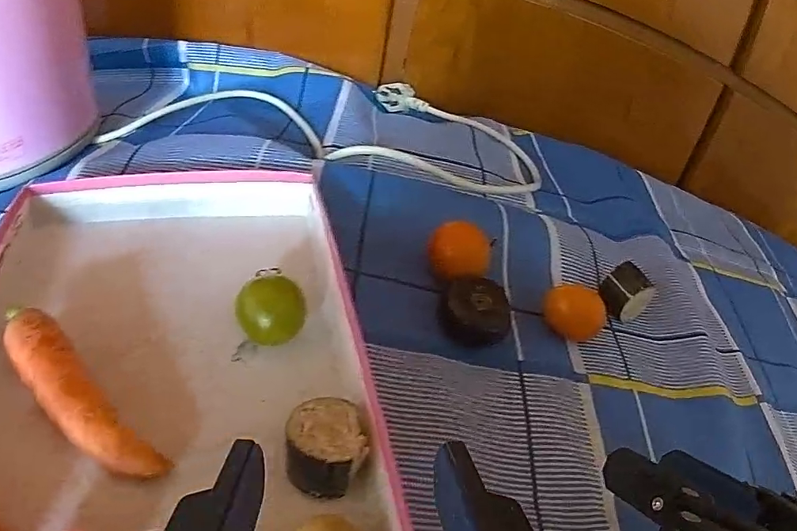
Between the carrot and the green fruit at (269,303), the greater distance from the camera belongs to the green fruit.
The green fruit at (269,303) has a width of 1.2 inches.
